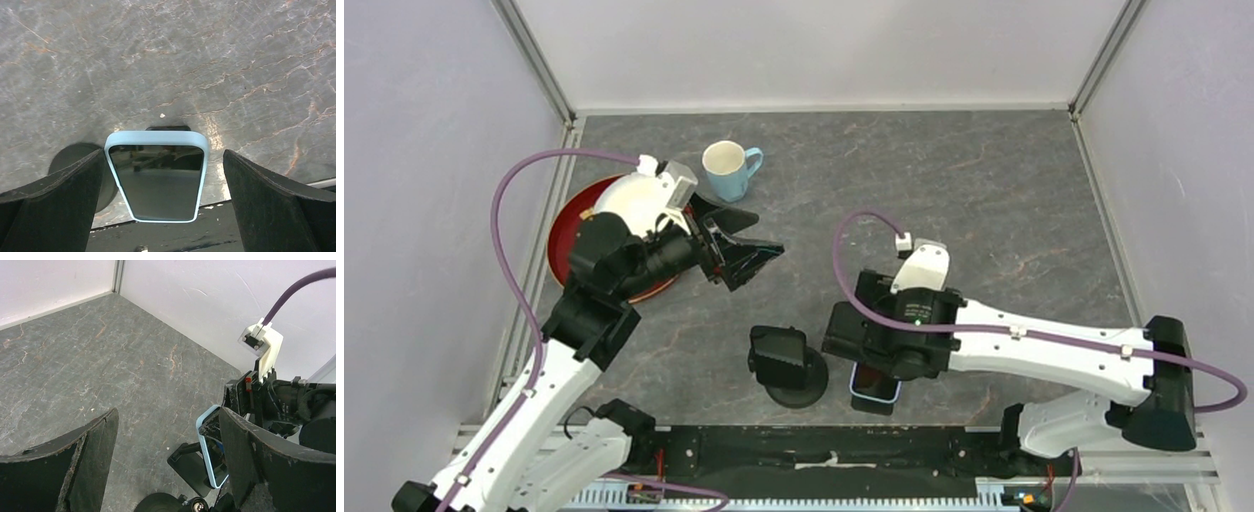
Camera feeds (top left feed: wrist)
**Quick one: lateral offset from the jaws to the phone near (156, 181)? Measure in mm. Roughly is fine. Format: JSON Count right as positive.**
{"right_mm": -7}

